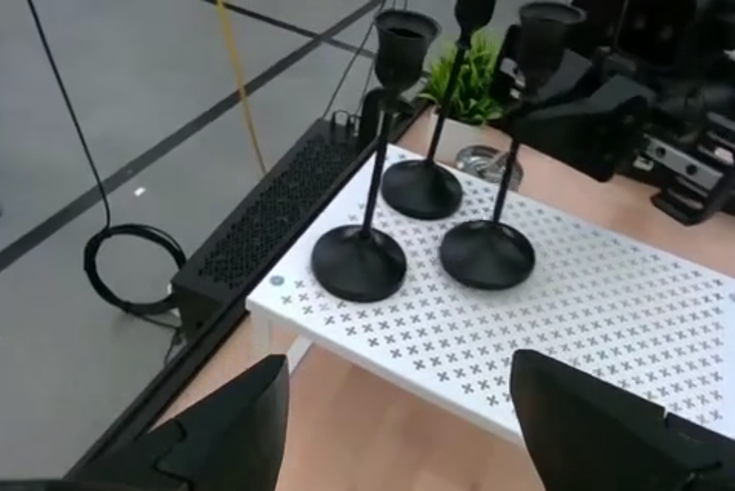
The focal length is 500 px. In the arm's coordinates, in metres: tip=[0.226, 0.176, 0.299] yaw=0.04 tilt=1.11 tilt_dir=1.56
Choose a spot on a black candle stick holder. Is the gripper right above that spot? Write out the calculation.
Black candle stick holder: at (357, 254)
Spot straight below the gripper: below the picture
Error right in the picture ~ 0.007 m
Error up in the picture ~ 0.185 m
Picture right, in the arm's axes = (cos(yaw), sin(yaw)) = (cos(0.04), sin(0.04)) = (0.999, 0.040)
Picture up, in the arm's axes = (-sin(yaw), cos(yaw)) = (-0.040, 0.999)
Move = error right * picture right + error up * picture up = 0.007 * (0.999, 0.040) + 0.185 * (-0.040, 0.999) = (0.000, 0.185) m
Target = tip + move = (0.226, 0.176) + (0.000, 0.185) = (0.226, 0.361) m
Length of the move = sqrt(0.000**2 + 0.185**2) = 0.185 m
Lined up (within 0.02 m)? 0.185 >= 0.02, so no
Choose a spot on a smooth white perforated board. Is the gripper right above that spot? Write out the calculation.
Smooth white perforated board: at (620, 308)
Spot straight below the gripper: below the picture
Error right in the picture ~ 0.200 m
Error up in the picture ~ 0.170 m
Picture right, in the arm's axes = (cos(yaw), sin(yaw)) = (cos(0.04), sin(0.04)) = (0.999, 0.040)
Picture up, in the arm's axes = (-sin(yaw), cos(yaw)) = (-0.040, 0.999)
Move = error right * picture right + error up * picture up = 0.200 * (0.999, 0.040) + 0.170 * (-0.040, 0.999) = (0.193, 0.178) m
Target = tip + move = (0.226, 0.176) + (0.193, 0.178) = (0.419, 0.354) m
Length of the move = sqrt(0.193**2 + 0.178**2) = 0.263 m
Lined up (within 0.02 m)? 0.263 >= 0.02, so no
